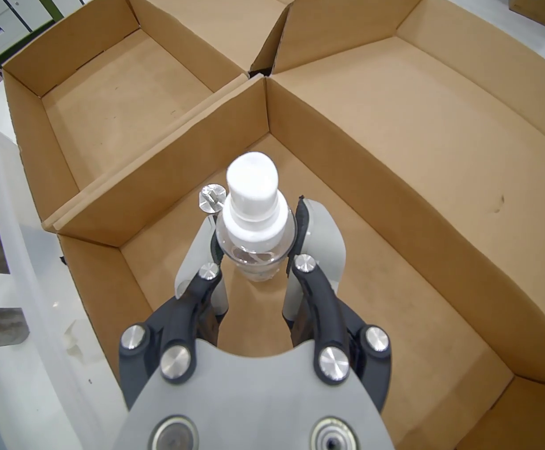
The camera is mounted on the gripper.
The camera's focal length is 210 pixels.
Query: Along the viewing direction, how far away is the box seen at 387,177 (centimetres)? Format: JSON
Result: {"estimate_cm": 14.4}
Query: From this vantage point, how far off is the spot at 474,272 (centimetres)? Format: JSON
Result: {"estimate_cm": 13.2}
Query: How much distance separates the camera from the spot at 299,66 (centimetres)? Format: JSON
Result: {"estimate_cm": 17.7}
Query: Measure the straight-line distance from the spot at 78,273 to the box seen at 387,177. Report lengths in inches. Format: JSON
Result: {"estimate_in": 9.0}
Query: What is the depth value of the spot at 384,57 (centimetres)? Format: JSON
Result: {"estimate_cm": 20.6}
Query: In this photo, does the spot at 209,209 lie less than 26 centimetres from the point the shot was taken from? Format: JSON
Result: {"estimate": true}
